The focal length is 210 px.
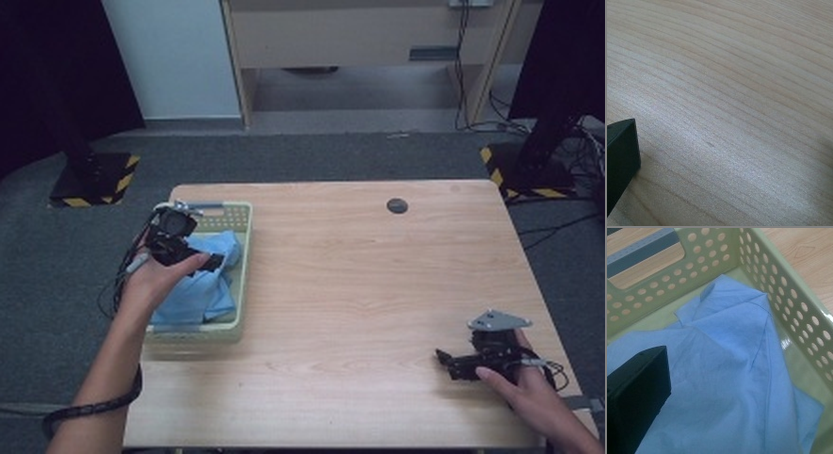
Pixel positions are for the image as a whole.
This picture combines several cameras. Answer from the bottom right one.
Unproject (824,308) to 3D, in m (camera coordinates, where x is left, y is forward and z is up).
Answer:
(-0.079, 0.148, 0.025)

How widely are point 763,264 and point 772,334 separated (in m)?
0.080

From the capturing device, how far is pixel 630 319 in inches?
10.24

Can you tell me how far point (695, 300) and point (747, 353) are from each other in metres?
0.106

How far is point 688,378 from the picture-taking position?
0.144 meters

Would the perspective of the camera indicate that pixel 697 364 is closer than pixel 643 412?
No

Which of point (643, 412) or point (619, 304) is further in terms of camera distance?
point (619, 304)

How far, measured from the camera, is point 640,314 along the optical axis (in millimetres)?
261

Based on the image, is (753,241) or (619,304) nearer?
(753,241)

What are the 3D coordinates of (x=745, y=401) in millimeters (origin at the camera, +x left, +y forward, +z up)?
(-19, 148, -44)

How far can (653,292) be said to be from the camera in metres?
0.243

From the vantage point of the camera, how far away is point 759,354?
0.158 metres

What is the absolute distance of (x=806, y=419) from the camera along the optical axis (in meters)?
0.183

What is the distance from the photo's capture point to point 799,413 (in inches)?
7.29

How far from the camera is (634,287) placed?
0.743ft

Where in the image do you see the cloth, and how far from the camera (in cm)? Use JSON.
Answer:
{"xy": [729, 383], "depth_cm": 15.2}

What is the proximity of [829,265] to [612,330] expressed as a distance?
0.283 meters
